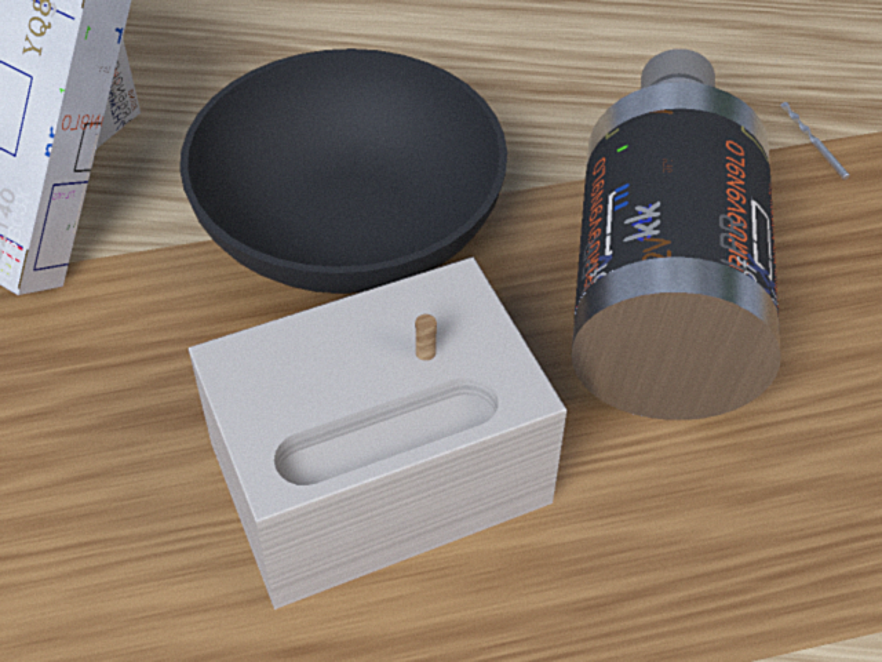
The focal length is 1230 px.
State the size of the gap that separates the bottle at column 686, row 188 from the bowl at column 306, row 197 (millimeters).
30
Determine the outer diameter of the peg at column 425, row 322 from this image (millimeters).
7
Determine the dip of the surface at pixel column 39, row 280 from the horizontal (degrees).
90
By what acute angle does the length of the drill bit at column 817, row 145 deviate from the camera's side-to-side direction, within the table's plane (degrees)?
69
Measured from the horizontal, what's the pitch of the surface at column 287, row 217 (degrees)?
0
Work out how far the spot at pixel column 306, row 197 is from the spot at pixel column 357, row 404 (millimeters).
152
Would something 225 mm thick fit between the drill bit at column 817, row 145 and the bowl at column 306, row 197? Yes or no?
no
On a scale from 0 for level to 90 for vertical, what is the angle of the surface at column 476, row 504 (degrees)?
90
